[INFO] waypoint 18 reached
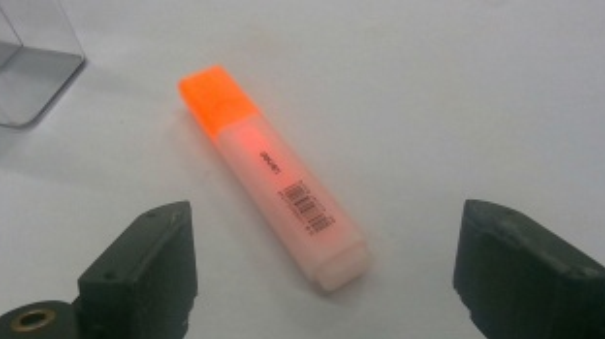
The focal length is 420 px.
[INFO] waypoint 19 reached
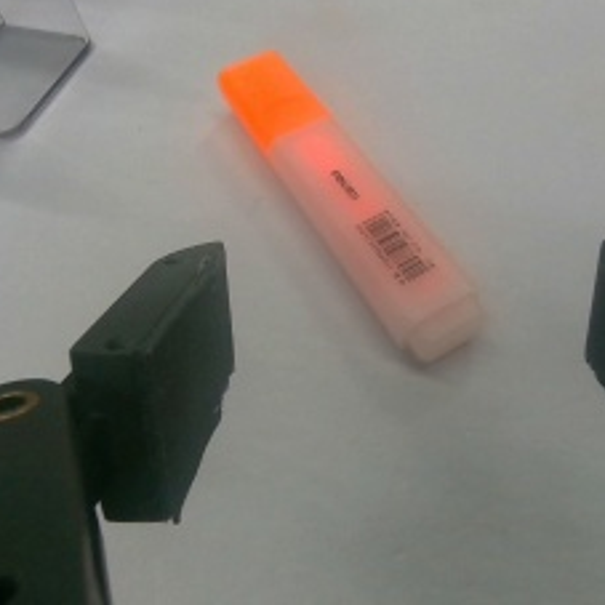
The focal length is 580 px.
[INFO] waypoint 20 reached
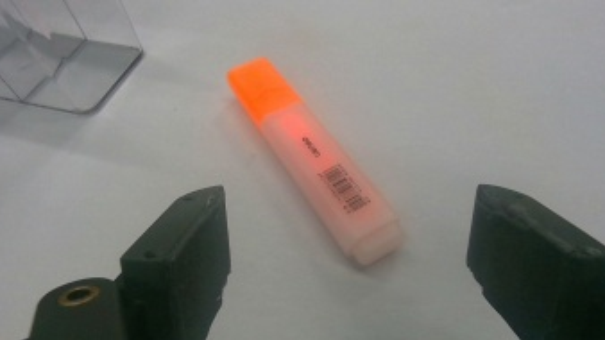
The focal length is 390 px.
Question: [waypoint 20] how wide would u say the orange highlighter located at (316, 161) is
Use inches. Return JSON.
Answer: {"answer_in": 1.0}

